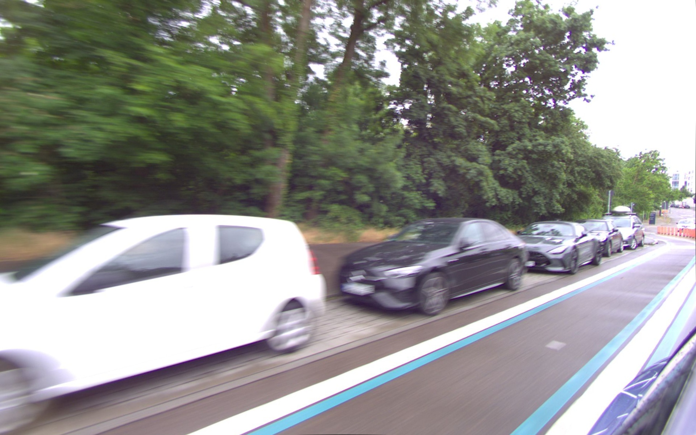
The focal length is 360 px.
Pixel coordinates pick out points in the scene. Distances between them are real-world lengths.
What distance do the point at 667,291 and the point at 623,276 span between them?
6.35 feet

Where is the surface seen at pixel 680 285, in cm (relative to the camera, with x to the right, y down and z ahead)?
(730, 150, 778)

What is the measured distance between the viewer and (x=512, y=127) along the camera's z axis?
22.5 metres

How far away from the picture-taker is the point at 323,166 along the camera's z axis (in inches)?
536

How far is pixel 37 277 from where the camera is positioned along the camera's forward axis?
2.70 m

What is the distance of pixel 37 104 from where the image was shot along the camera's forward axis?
7925 mm

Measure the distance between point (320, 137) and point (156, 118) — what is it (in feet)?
22.7

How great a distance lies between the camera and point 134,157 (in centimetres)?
793

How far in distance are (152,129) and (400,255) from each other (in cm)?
707

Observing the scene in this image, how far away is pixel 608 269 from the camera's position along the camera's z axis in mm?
10211

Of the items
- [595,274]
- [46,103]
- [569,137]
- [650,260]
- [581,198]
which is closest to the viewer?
[46,103]

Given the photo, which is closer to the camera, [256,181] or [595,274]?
[595,274]

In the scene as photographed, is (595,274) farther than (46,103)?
Yes

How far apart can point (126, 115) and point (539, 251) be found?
10390 millimetres

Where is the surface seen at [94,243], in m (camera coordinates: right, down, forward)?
(-2.09, 0.24, 3.03)

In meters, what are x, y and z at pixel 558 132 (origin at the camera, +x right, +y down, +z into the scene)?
(13.66, -4.92, 22.89)

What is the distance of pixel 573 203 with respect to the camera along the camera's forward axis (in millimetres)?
27061

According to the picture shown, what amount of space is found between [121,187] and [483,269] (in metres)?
8.98

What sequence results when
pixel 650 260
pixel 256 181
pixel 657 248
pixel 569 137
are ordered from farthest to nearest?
pixel 569 137
pixel 657 248
pixel 650 260
pixel 256 181

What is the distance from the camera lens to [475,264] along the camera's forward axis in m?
6.24

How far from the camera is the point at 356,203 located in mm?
15085

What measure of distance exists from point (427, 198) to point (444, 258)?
1362 cm
